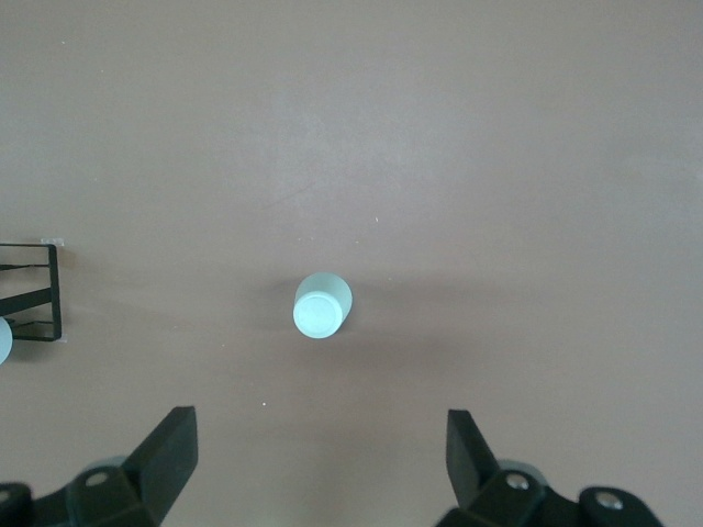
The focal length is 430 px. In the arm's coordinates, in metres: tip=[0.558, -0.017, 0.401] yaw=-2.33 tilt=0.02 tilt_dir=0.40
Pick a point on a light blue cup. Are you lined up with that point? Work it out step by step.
Light blue cup: at (323, 295)
Spot straight below the gripper: (349, 277)
Offset right in the image ≈ -0.027 m
Offset up in the image ≈ -0.009 m
Image right, in the arm's axes = (cos(yaw), sin(yaw)) = (cos(-2.33), sin(-2.33)) = (-0.688, -0.725)
Image up, in the arm's axes = (-sin(yaw), cos(yaw)) = (0.725, -0.688)
Move = offset right × image right + offset up × image up = -0.027 × (-0.688, -0.725) + (-0.009) × (0.725, -0.688) = (0.012, 0.026) m
Goal = tip + move = (0.558, -0.017) + (0.012, 0.026) = (0.570, 0.009) m
Distance to move = √(0.012² + 0.026²) = 0.029 m
Lined up (within 0.02 m)? 0.029 ≥ 0.02, so no
